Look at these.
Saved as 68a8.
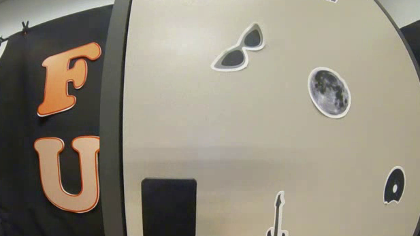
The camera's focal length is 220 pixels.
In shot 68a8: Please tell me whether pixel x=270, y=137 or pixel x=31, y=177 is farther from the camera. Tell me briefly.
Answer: Pixel x=31, y=177, by depth.
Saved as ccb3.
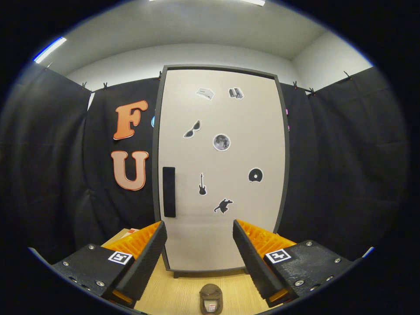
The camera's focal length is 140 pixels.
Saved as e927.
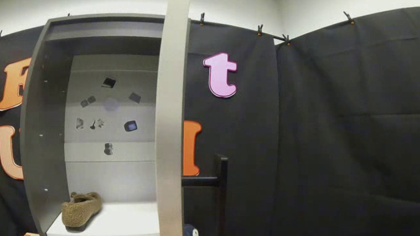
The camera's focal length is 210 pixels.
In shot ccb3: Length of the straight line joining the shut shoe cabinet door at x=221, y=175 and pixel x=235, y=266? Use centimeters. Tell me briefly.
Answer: Close to 39.0 cm.
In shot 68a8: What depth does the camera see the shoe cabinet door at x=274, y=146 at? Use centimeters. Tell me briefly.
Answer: About 15.1 cm.
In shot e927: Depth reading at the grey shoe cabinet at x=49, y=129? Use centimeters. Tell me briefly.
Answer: About 47.5 cm.
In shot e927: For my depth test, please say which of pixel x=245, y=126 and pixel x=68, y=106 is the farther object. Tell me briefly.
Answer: Pixel x=245, y=126, I'd say.
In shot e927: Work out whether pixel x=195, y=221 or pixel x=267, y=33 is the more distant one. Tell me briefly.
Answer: I think pixel x=267, y=33.
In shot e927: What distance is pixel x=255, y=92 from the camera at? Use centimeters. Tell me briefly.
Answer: Its depth is about 115.4 cm.
